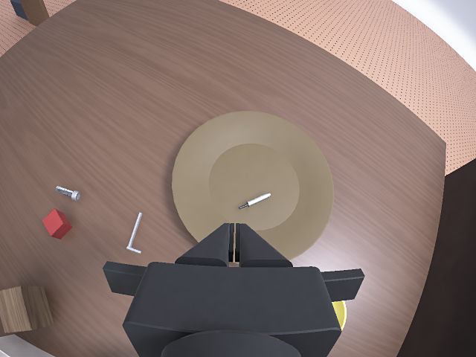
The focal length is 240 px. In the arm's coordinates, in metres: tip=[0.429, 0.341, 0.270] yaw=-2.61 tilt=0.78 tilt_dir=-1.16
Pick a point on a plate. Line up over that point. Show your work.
Plate: at (250, 171)
Spot straight below the gripper: (217, 252)
Offset right in the picture ≈ 0.045 m
Offset up in the picture ≈ 0.126 m
Picture right, in the arm's axes = (cos(yaw), sin(yaw)) = (cos(-2.61), sin(-2.61)) = (-0.862, -0.507)
Picture up, in the arm's axes = (-sin(yaw), cos(yaw)) = (0.507, -0.862)
Move = offset right × picture right + offset up × picture up = 0.045 × (-0.862, -0.507) + 0.126 × (0.507, -0.862) = (0.025, -0.131) m
Goal = tip + move = (0.429, 0.341) + (0.025, -0.131) = (0.454, 0.210) m
Distance to move = √(0.025² + (-0.131)²) = 0.133 m
Already lined up (within 0.02 m)? 0.133 ≥ 0.02, so no
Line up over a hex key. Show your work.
Hex key: at (133, 235)
Spot straight below the gripper: (217, 252)
Offset right in the picture ≈ -0.116 m
Offset up in the picture ≈ 0.015 m
Picture right, in the arm's axes = (cos(yaw), sin(yaw)) = (cos(-2.61), sin(-2.61)) = (-0.862, -0.507)
Picture up, in the arm's axes = (-sin(yaw), cos(yaw)) = (0.507, -0.862)
Move = offset right × picture right + offset up × picture up = -0.116 × (-0.862, -0.507) + 0.015 × (0.507, -0.862) = (0.108, 0.046) m
Goal = tip + move = (0.429, 0.341) + (0.108, 0.046) = (0.537, 0.387) m
Distance to move = √(0.108² + 0.046²) = 0.117 m
Already lined up (within 0.02 m)? 0.117 ≥ 0.02, so no
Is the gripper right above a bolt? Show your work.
Bolt: at (69, 193)
Spot straight below the gripper: (217, 252)
Offset right in the picture ≈ -0.230 m
Offset up in the picture ≈ 0.065 m
Picture right, in the arm's axes = (cos(yaw), sin(yaw)) = (cos(-2.61), sin(-2.61)) = (-0.862, -0.507)
Picture up, in the arm's axes = (-sin(yaw), cos(yaw)) = (0.507, -0.862)
Move = offset right × picture right + offset up × picture up = -0.230 × (-0.862, -0.507) + 0.065 × (0.507, -0.862) = (0.231, 0.061) m
Goal = tip + move = (0.429, 0.341) + (0.231, 0.061) = (0.660, 0.402) m
Distance to move = √(0.231² + 0.061²) = 0.239 m
Lined up (within 0.02 m)? 0.239 ≥ 0.02, so no
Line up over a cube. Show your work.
Cube: at (56, 224)
Spot straight below the gripper: (217, 252)
Offset right in the picture ≈ -0.230 m
Offset up in the picture ≈ 0.012 m
Picture right, in the arm's axes = (cos(yaw), sin(yaw)) = (cos(-2.61), sin(-2.61)) = (-0.862, -0.507)
Picture up, in the arm's axes = (-sin(yaw), cos(yaw)) = (0.507, -0.862)
Move = offset right × picture right + offset up × picture up = -0.230 × (-0.862, -0.507) + 0.012 × (0.507, -0.862) = (0.204, 0.106) m
Goal = tip + move = (0.429, 0.341) + (0.204, 0.106) = (0.633, 0.447) m
Distance to move = √(0.204² + 0.106²) = 0.230 m
Already lined up (within 0.02 m)? 0.230 ≥ 0.02, so no
